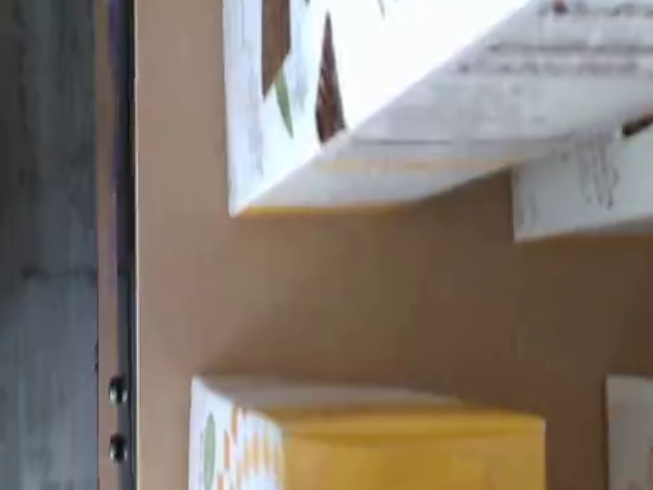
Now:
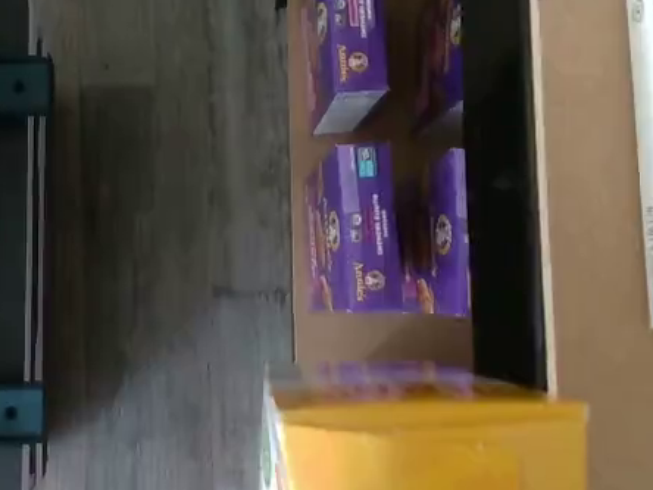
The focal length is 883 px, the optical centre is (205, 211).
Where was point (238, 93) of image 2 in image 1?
[49, 74]
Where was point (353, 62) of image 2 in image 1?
hidden
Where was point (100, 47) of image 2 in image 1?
out of view
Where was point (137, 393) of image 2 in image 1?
out of view
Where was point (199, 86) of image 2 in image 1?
[8, 66]
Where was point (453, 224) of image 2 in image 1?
hidden
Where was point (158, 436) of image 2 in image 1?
out of view
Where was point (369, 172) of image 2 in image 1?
hidden
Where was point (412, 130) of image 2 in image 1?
hidden
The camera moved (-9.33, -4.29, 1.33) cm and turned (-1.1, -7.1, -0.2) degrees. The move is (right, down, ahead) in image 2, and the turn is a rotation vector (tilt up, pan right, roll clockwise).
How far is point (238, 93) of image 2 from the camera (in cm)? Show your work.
Match in image 1: (49, 74)
Lens distortion: small
Corrected for the turn = (49, 74) rotated by (1.1, 7.1, 0.2) degrees = (160, 58)
Parallax in x = 160 - 238 = -78 px
Pixels from centre = 160 - 205 = -45 px
Depth = (focal length * move right - pixels from centre * move ahead) / parallax = (883 * (-9.33) - (-45) * 1.33) / (-78) = (-8238.39 - (-59.85)) / (-78) = -8178.54 / (-78) = 104.9 cm
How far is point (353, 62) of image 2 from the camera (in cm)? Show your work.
Match in image 1: hidden, so can't triangulate
Depth ~ 75.8 cm
